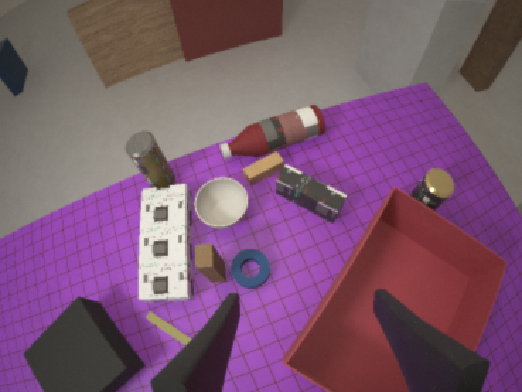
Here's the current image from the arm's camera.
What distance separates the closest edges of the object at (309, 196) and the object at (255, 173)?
21 millimeters
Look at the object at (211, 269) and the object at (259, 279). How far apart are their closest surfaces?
12 millimeters
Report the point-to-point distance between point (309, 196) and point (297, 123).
149 millimeters
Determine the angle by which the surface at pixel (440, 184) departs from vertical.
89 deg
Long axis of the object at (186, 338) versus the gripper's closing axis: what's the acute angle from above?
28 deg
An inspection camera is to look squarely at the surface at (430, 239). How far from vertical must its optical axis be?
90 deg
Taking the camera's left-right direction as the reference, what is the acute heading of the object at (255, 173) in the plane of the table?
31 deg
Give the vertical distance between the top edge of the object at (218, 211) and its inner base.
42 millimeters
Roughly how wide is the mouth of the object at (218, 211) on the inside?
87 millimeters
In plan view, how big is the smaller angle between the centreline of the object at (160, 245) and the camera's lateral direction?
85 deg
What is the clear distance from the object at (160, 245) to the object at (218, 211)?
18 millimeters
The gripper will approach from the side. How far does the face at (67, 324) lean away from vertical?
90 deg
